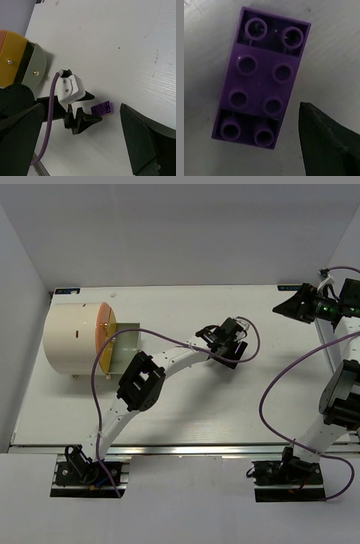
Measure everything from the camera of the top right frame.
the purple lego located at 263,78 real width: 3.0 centimetres
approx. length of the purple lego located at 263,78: 6.1 centimetres
